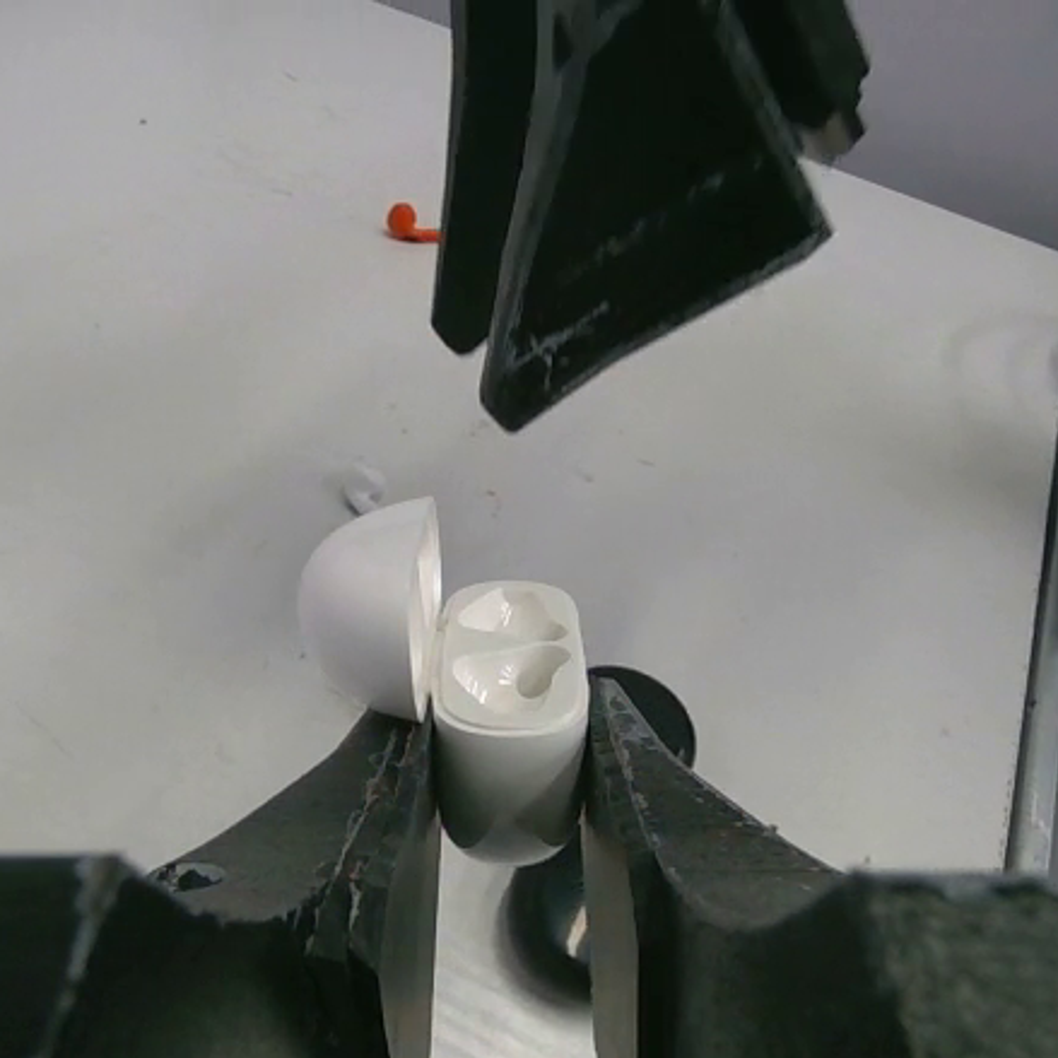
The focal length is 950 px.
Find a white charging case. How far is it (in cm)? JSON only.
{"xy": [490, 661], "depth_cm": 12.6}
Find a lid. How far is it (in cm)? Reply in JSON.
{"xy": [372, 584], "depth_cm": 11.9}
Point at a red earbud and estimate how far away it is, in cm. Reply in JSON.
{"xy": [403, 218], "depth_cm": 48.2}
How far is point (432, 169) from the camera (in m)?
0.544
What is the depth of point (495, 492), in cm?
37.3
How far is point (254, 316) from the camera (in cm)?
42.4
